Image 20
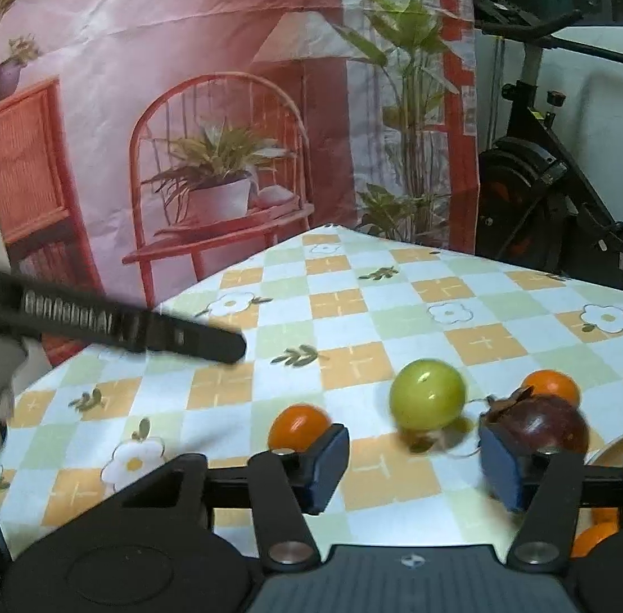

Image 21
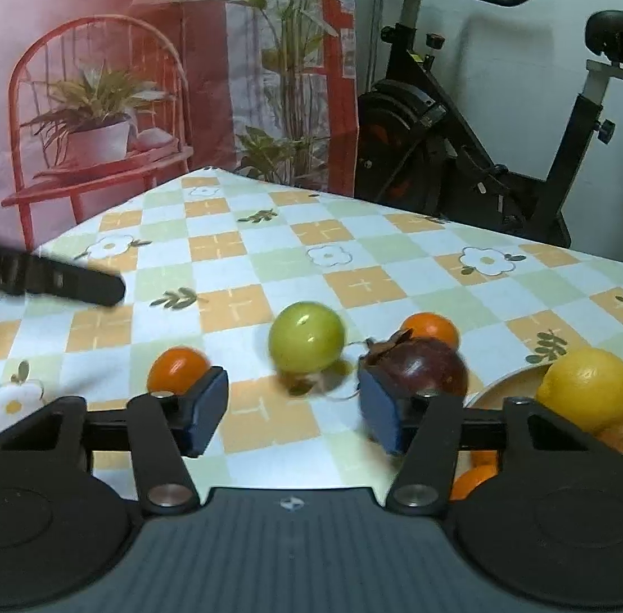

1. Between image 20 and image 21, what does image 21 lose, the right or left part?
left
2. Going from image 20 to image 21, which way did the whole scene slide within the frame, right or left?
left
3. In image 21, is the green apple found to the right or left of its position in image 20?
left
